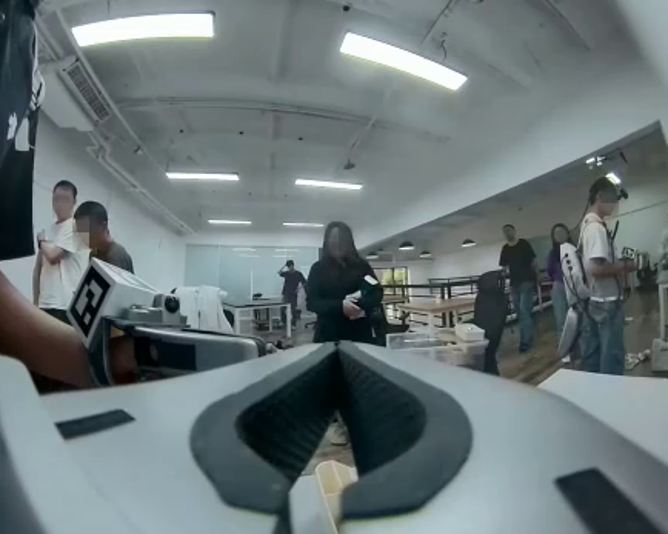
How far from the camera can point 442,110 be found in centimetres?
267.8

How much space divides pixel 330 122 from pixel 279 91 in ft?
3.425

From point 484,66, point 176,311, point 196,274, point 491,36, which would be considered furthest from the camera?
point 196,274

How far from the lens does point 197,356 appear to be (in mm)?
149

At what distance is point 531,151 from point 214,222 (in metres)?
6.830

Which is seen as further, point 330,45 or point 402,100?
point 402,100

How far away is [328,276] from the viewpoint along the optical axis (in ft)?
5.298

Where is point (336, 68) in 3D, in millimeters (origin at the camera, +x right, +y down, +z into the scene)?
(23, -2262, 2066)

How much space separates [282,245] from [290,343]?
104.27 inches

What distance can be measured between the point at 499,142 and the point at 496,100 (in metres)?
0.630

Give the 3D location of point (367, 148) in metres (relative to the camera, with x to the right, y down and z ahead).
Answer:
(0.608, -2.140, 3.814)

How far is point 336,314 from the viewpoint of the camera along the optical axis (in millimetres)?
1546

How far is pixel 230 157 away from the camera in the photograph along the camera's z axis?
13.341 ft

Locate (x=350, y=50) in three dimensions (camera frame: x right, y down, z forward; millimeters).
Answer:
(124, -1651, 1306)

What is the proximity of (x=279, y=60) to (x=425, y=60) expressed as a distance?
1586mm

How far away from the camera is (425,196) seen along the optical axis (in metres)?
3.979

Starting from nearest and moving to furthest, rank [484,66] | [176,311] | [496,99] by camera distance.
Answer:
[176,311]
[484,66]
[496,99]

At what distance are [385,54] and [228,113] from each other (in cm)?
256.2

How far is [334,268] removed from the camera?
1629 millimetres

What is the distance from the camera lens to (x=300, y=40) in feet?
5.474

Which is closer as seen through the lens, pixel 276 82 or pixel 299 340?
pixel 276 82

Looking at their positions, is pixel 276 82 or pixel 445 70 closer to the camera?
pixel 445 70

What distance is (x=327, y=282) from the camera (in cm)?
160.5
